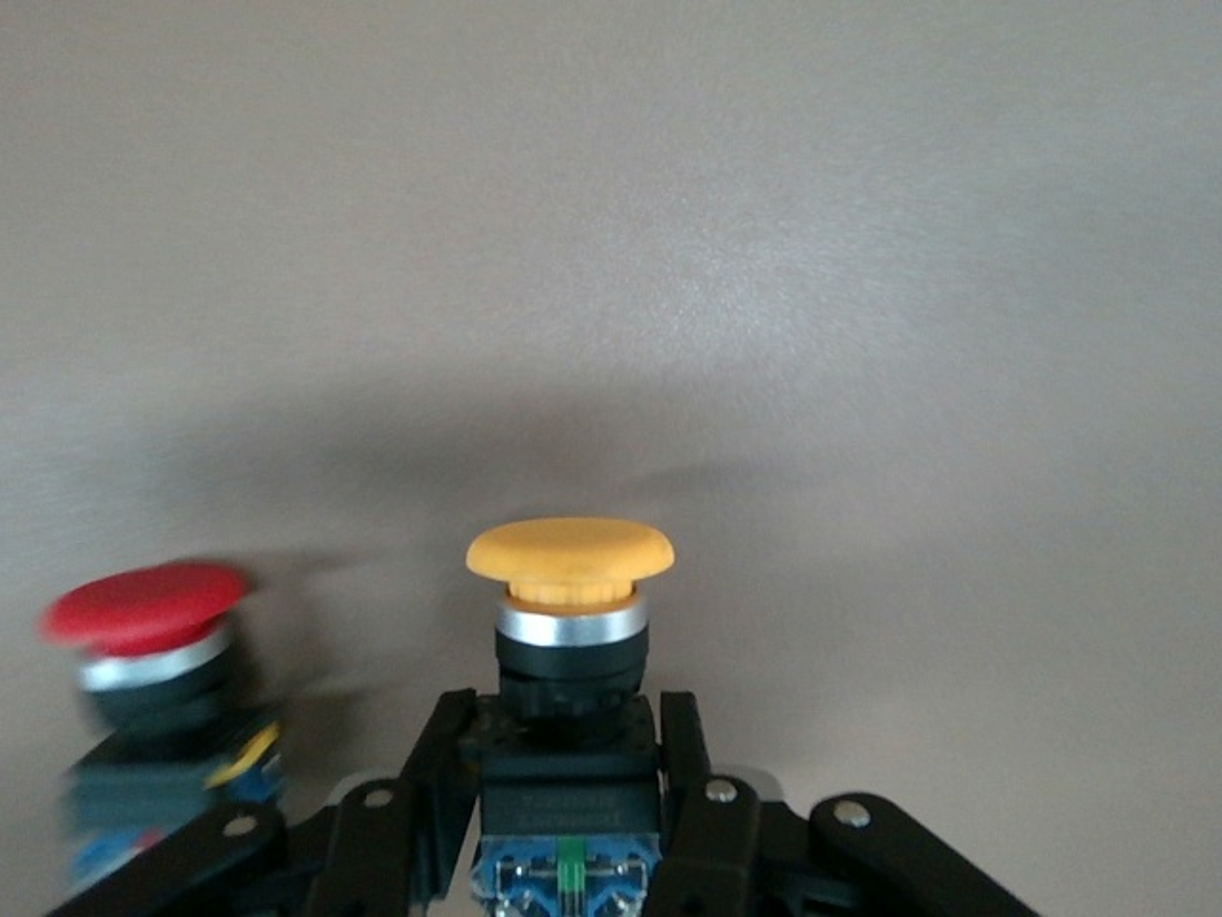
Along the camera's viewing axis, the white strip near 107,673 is 159 mm out.
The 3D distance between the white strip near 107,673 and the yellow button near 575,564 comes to 109 mm.
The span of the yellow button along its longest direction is 38 mm.
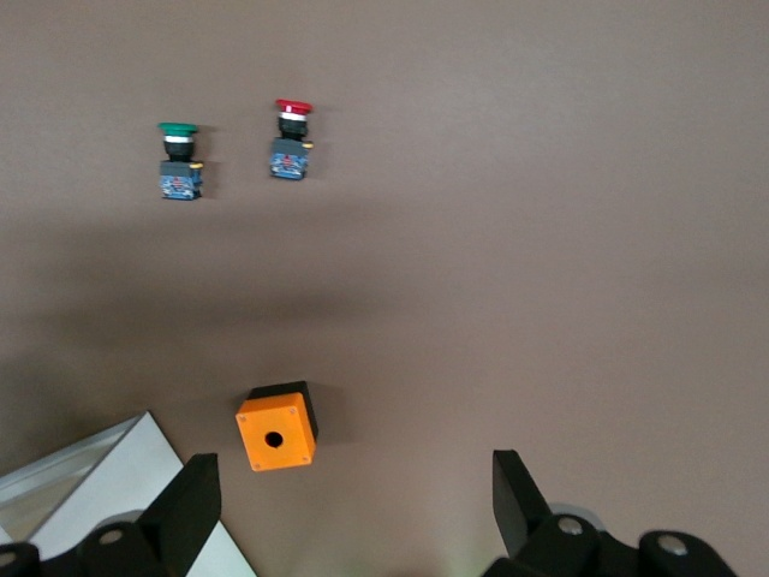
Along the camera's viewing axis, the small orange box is 528 mm out.
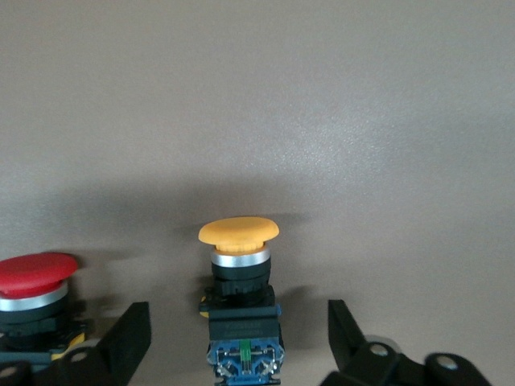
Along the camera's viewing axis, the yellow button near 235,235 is 146 mm out.
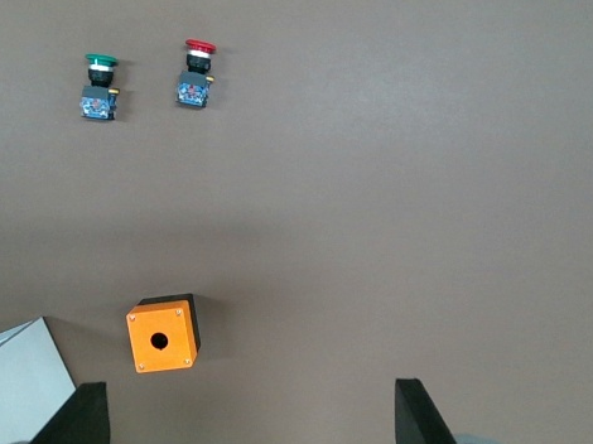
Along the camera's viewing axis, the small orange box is 616 mm out.
